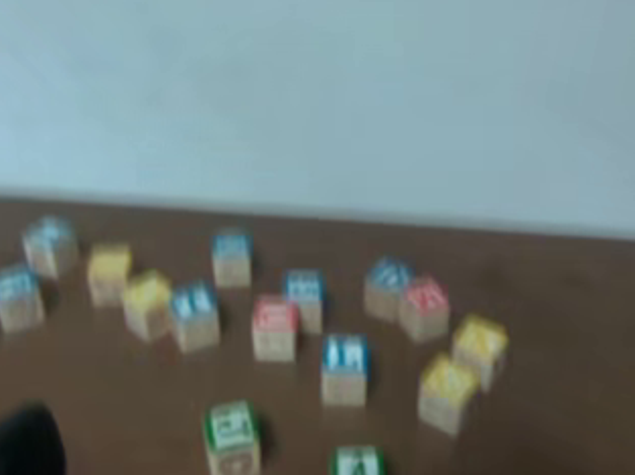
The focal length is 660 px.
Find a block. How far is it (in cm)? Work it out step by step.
Location: (232, 441)
Endpoints: (205, 447), (258, 440)
Size in the image = √((258 - 205)² + (447 - 440)²) = 53 px
Physical size ≈ 3.1 cm
Distance = focal length × physical size / size in the image = 660 × 3.1 / 53 = 38.6 cm
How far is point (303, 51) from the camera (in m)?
0.57
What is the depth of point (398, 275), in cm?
53.5
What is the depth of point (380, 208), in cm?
65.2
